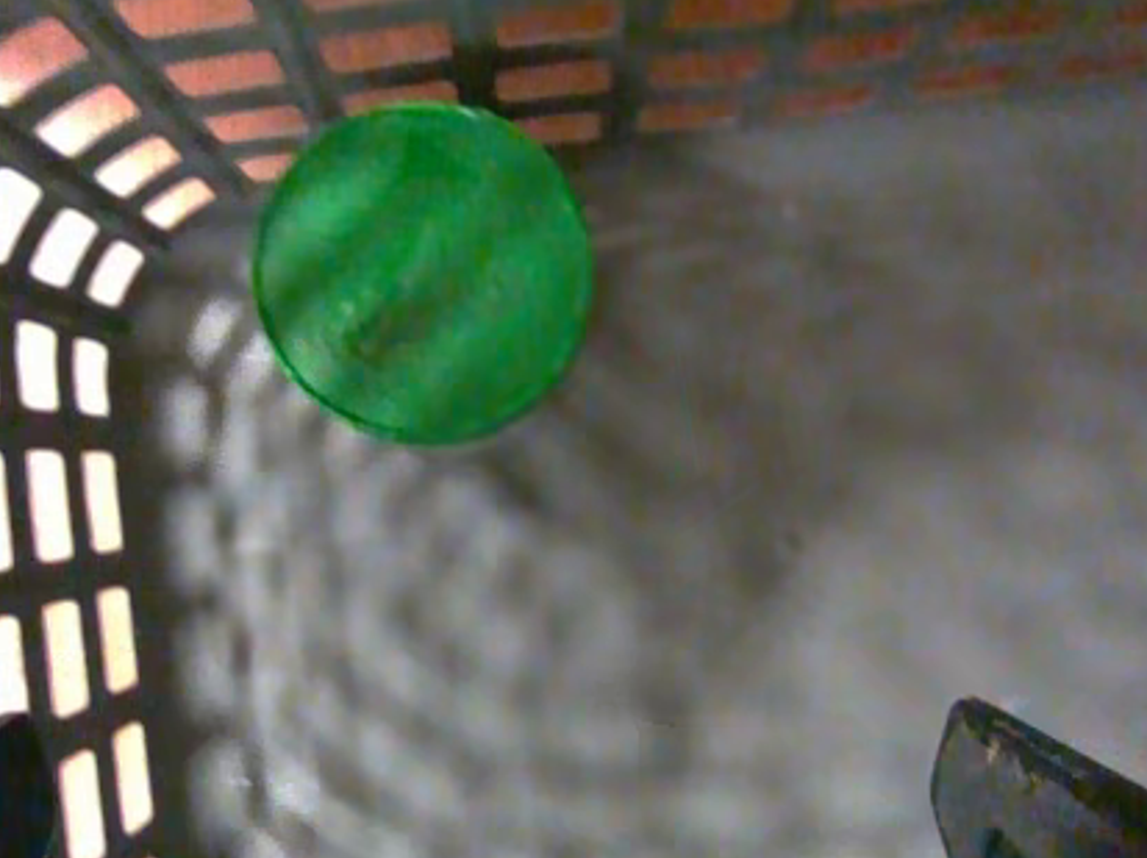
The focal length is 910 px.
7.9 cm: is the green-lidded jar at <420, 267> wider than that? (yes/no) no
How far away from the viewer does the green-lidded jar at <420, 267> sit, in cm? approx. 16.8 cm
